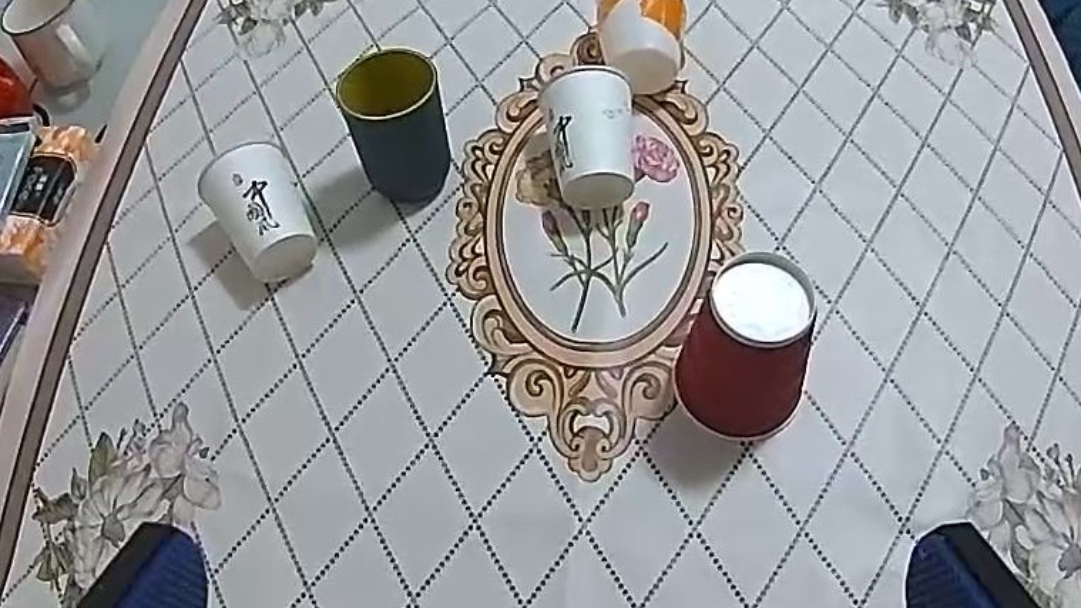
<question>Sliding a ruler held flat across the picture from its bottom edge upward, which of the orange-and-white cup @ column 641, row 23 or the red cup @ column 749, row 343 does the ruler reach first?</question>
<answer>the red cup</answer>
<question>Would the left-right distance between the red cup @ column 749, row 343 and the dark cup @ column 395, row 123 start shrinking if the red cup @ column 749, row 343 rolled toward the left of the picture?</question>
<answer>yes</answer>
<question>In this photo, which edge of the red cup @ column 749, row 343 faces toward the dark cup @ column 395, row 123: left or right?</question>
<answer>left</answer>
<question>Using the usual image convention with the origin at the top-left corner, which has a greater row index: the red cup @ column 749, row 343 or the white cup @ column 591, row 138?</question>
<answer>the red cup</answer>
